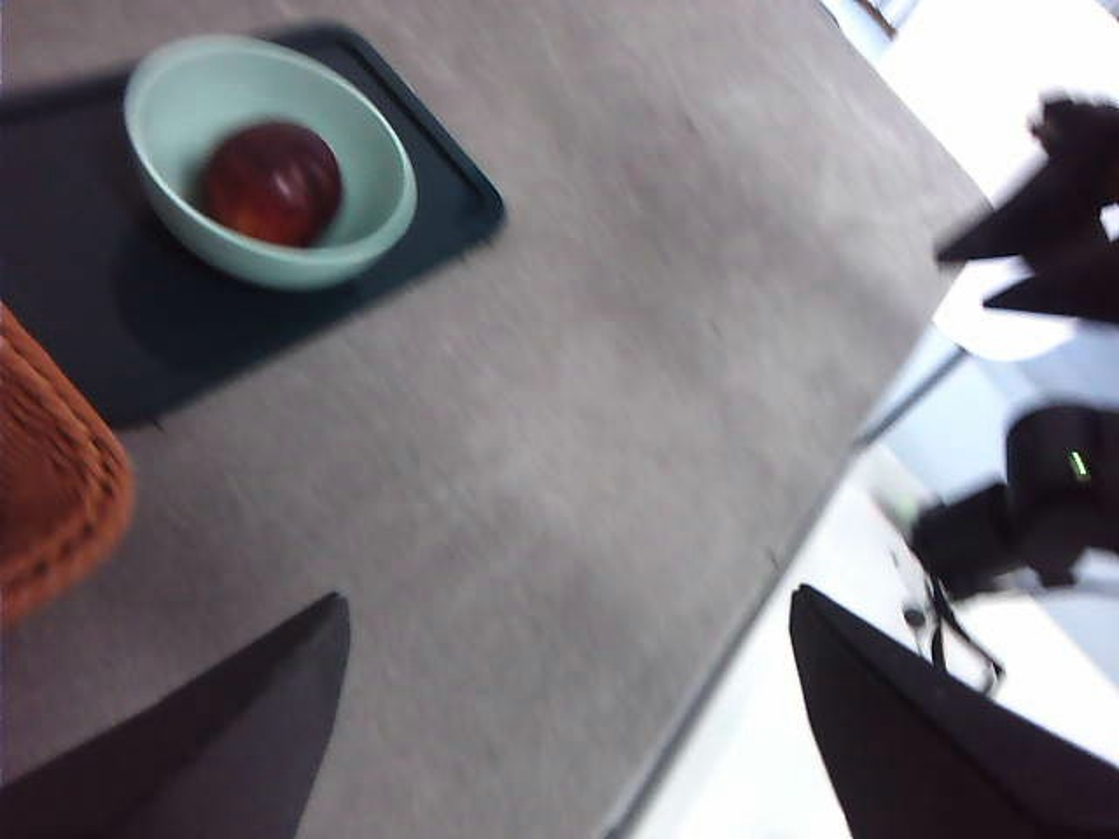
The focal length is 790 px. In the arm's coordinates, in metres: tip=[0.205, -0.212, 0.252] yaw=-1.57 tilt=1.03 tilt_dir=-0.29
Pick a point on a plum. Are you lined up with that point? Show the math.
Plum: at (271, 180)
Where the gripper would land, going straight down: (311, 824)
Error right in the picture ≈ -0.074 m
Error up in the picture ≈ 0.242 m
Picture right, in the arm's axes = (cos(yaw), sin(yaw)) = (cos(-1.57), sin(-1.57)) = (0.001, -1.000)
Picture up, in the arm's axes = (-sin(yaw), cos(yaw)) = (1.000, 0.001)
Move = error right * picture right + error up * picture up = -0.074 * (0.001, -1.000) + 0.242 * (1.000, 0.001) = (0.242, 0.074) m
New position = tip + move = (0.205, -0.212) + (0.242, 0.074) = (0.447, -0.138) m
Length of the move = sqrt(0.242^2 + 0.074^2) = 0.253 m
Lined up (within 0.02 m)? 0.253 >= 0.02, so no
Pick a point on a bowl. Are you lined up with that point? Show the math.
Bowl: at (376, 210)
Where the gripper would land, going straight down: (311, 824)
Error right in the picture ≈ -0.027 m (measured in the arm's xy plane; from this camera angle, the point appears right of the landing spot)
Error up in the picture ≈ 0.264 m
Picture right, in the arm's axes = (cos(yaw), sin(yaw)) = (cos(-1.57), sin(-1.57)) = (0.001, -1.000)
Picture up, in the arm's axes = (-sin(yaw), cos(yaw)) = (1.000, 0.001)
Move = error right * picture right + error up * picture up = -0.027 * (0.001, -1.000) + 0.264 * (1.000, 0.001) = (0.264, 0.027) m
New position = tip + move = (0.205, -0.212) + (0.264, 0.027) = (0.469, -0.185) m
Length of the move = sqrt(0.264^2 + 0.027^2) = 0.265 m
Lined up (within 0.02 m)? 0.265 >= 0.02, so no
